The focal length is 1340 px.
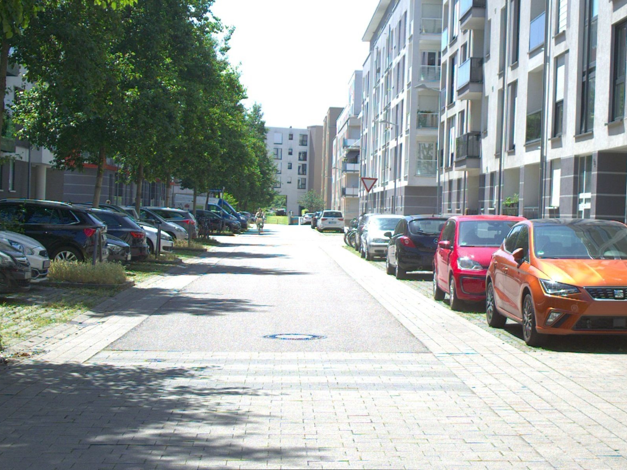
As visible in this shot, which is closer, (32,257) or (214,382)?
(214,382)

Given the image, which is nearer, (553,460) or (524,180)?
(553,460)

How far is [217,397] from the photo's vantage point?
11096mm

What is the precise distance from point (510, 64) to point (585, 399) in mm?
37043

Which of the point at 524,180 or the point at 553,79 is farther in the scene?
the point at 524,180

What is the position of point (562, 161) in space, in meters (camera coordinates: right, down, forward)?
(6.93, -2.04, 37.50)

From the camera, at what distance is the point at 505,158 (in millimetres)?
47774

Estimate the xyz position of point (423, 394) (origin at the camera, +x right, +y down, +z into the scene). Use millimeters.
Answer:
(928, 1345, 11376)

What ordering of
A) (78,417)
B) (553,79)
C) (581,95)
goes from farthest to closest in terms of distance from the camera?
(553,79) > (581,95) > (78,417)

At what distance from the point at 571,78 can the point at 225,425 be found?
95.5ft

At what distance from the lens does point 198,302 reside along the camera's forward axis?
22196 millimetres

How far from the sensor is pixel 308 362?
45.1 feet

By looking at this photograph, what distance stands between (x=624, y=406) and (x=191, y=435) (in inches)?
149

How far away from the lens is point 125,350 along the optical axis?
14.6 metres

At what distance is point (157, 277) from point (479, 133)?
2349cm

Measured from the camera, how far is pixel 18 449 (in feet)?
27.8

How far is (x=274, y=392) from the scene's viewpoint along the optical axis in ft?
37.5

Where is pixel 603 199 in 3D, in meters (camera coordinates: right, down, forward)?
(6.94, -0.84, 32.16)

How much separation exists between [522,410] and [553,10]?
3242 cm

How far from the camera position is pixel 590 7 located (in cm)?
3455

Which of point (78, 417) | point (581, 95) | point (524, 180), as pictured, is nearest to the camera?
point (78, 417)

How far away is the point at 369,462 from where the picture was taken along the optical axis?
27.4 feet

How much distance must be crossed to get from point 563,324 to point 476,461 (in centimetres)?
666
